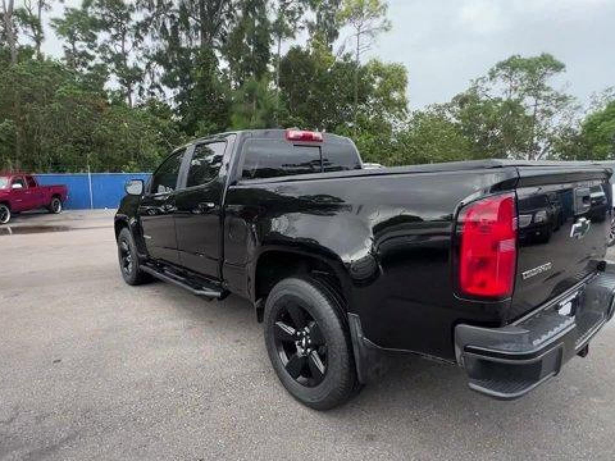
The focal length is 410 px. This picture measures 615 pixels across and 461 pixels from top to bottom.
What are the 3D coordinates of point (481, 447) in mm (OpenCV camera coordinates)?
(976, 1221, 2322)

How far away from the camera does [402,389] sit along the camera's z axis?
2954 mm

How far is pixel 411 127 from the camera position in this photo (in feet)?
115

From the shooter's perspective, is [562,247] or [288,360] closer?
[562,247]

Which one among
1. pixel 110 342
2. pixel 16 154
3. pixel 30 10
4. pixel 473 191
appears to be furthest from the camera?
pixel 30 10

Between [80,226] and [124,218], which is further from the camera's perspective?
[80,226]

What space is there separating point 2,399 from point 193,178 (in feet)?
7.69

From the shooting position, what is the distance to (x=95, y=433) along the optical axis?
97.1 inches

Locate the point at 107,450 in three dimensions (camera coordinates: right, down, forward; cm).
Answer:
(-115, 126, 232)

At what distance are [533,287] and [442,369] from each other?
137cm

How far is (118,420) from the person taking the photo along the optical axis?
8.51ft

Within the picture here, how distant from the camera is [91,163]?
2120 cm

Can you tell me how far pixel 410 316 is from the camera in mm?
2132

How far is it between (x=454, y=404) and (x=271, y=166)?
2357 millimetres

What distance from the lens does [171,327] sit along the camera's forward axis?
4150 mm

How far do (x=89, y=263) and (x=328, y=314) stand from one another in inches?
243

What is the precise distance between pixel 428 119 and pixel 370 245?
118 ft

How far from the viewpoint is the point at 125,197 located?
575 cm

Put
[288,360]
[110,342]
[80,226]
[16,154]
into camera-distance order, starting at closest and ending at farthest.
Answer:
[288,360]
[110,342]
[80,226]
[16,154]

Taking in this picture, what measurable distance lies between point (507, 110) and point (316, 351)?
4713cm

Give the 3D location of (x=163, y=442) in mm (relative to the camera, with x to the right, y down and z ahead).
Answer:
(-843, 1244, 2380)

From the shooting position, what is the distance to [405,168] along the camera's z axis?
227 cm
